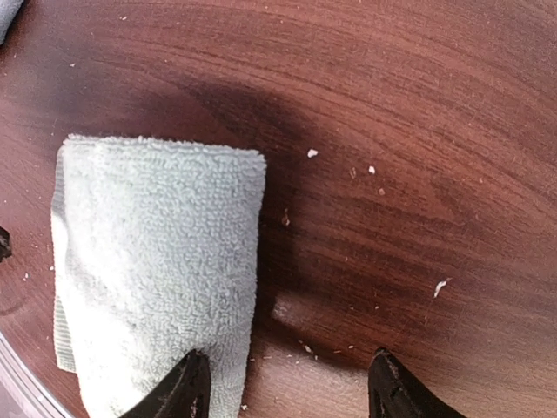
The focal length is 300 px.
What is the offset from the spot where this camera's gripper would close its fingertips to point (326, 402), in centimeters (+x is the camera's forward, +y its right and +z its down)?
(1.6, 1.7, 3.0)

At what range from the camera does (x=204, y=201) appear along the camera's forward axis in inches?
3.00

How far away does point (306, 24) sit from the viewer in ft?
0.324

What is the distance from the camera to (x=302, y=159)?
0.104 metres

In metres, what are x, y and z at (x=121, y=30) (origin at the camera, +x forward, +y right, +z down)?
(0.124, -0.088, -0.096)

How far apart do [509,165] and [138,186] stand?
0.396ft

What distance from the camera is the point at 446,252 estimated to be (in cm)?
9.2

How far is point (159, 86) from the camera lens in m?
0.118

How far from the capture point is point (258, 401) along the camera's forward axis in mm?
117

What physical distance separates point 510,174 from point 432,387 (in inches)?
3.49

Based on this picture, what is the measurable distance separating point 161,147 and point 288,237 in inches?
2.16

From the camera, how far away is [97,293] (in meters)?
0.081

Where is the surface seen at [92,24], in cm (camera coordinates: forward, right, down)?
(13.1, -11.7, -11.2)

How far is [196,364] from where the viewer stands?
0.269 ft

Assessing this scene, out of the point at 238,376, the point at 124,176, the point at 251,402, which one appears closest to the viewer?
the point at 124,176

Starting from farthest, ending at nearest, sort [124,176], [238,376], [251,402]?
[251,402] > [238,376] > [124,176]

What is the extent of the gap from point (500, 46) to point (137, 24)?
0.550ft

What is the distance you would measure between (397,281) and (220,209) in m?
0.066

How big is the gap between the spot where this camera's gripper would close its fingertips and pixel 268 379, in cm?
3.1

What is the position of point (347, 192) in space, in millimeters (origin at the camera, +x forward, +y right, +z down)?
(100, 22, -5)

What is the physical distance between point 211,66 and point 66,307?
4.61 inches

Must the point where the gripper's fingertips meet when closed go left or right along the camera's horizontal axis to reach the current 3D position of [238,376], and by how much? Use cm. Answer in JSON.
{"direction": "left", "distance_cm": 1.8}

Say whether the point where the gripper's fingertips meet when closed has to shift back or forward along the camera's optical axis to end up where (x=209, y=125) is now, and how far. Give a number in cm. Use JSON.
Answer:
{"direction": "forward", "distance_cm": 2.0}

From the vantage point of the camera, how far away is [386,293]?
3.88 inches

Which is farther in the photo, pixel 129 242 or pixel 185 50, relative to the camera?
pixel 185 50

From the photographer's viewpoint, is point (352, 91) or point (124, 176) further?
point (352, 91)

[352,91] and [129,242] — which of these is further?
[352,91]
